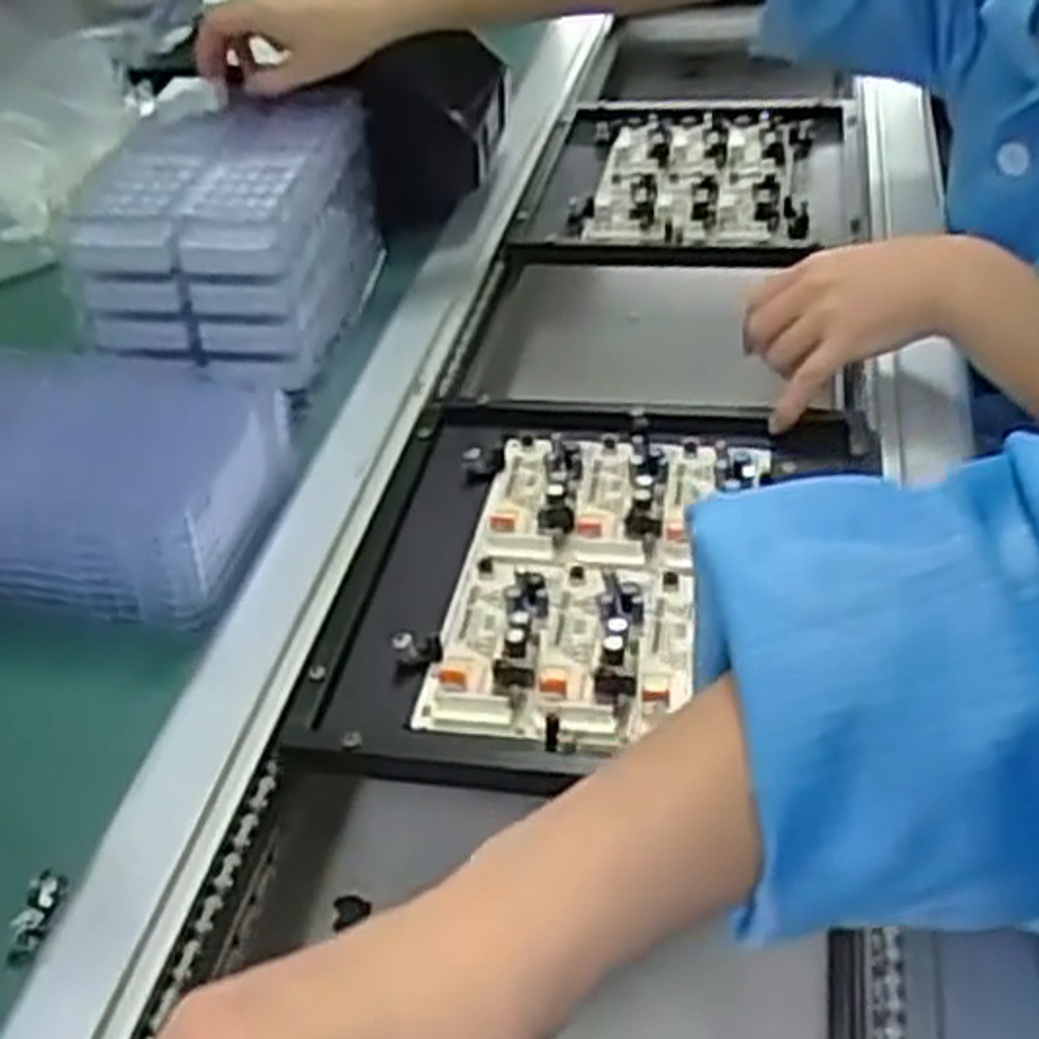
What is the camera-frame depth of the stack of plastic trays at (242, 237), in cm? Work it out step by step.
Edges: (59, 239), (382, 239)
Actual span parallel to the image plane: about 19.4 cm
Span in pixels = 382 - 59 = 323 px
Focal length: about 1260 px
Distance from the camera = focal length * actual span / span in pixels = 1260 * 19.4 / 323 = 75.7 cm
